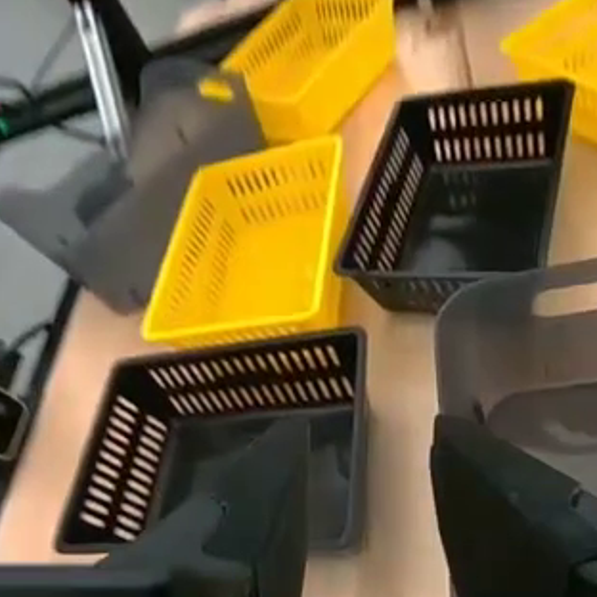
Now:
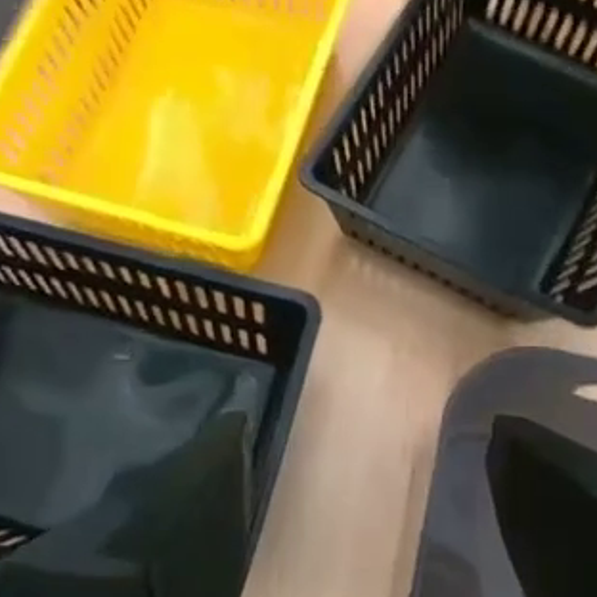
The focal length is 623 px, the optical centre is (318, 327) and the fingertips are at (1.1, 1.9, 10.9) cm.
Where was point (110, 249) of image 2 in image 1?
[237, 347]
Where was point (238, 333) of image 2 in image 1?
[330, 383]
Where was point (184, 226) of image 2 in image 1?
[277, 317]
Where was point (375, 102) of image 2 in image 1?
[372, 221]
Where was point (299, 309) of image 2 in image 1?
[353, 338]
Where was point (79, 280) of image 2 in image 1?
[225, 385]
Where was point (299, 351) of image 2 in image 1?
[357, 370]
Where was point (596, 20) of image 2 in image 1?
[503, 131]
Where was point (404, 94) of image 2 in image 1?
[396, 216]
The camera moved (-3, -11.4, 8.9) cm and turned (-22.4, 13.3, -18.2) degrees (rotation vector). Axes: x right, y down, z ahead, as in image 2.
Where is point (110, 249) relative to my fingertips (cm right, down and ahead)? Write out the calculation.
Match in image 1: (237, 347)
Lens distortion: small
Corrected for the turn = (237, 347) rotated by (22.4, -13.3, 18.2) degrees = (110, 33)
Disparity in y = 33 - 249 = -216 px
Pixels from centre = 33 - 327 = -294 px
Depth = (focal length * move down - pixels from centre * move ahead) / disparity = (623 * (-11.4) - (-294) * 8.9) / (-216) = (-7102.2 - (-2616.6)) / (-216) = -4485.6 / (-216) = 20.8 cm
Right of the camera = (x - centre x) * depth / focal length = (110 - 318) * 20.8 / 623 = -6.9 cm
Down from the camera = (y - centre y) * depth / focal length = (249 - 327) * 20.8 / 623 = -2.6 cm
From the fingertips = (right, down, depth) - fingertips = (-6.9, -2.6, 20.8) - (1.1, 1.9, 10.9) = (-8.0, -4.5, 9.9) cm
Between the fingers? no
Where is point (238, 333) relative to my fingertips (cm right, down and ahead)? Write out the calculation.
Match in image 1: (330, 383)
Lens distortion: small
Corrected for the turn = (330, 383) rotated by (22.4, -13.3, 18.2) degrees = (203, 111)
Disparity in y = 111 - 333 = -222 px
Pixels from centre = 111 - 327 = -216 px
Depth = (focal length * move down - pixels from centre * move ahead) / disparity = (623 * (-11.4) - (-216) * 8.9) / (-222) = (-7102.2 - (-1922.4)) / (-222) = -5179.8 / (-222) = 23.3 cm
Right of the camera = (x - centre x) * depth / focal length = (238 - 318) * 23.3 / 623 = -3.0 cm
Down from the camera = (y - centre y) * depth / focal length = (333 - 327) * 23.3 / 623 = 0.2 cm
From the fingertips = (right, down, depth) - fingertips = (-3.0, 0.2, 23.3) - (1.1, 1.9, 10.9) = (-4.1, -1.7, 12.4) cm
Between the fingers? no
